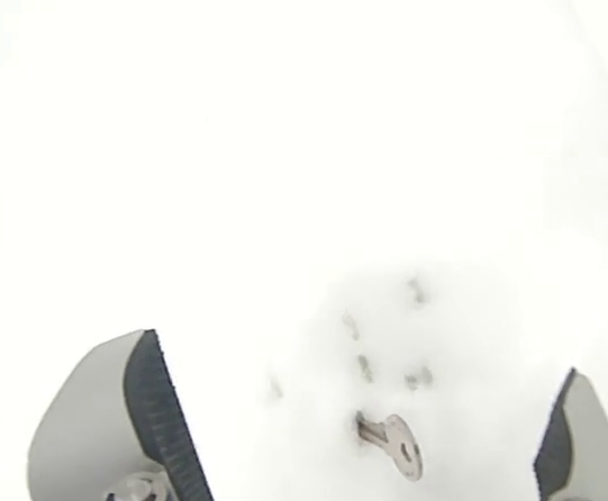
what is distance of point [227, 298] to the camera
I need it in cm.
19.4
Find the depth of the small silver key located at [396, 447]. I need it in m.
0.159
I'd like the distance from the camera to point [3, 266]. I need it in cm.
23.9
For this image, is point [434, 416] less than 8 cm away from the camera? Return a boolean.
false
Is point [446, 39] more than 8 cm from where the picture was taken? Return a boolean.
true
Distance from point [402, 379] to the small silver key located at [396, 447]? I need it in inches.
0.9
